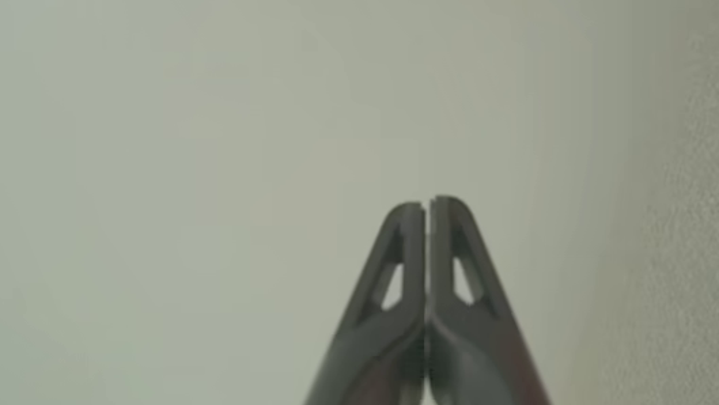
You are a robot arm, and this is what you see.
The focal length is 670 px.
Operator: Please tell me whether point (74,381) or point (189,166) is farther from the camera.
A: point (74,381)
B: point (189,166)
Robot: A
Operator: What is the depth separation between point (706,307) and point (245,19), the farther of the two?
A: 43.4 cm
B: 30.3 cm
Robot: A
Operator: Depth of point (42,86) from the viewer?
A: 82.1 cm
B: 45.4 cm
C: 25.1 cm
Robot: A
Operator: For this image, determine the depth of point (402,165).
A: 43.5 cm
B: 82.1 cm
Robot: B
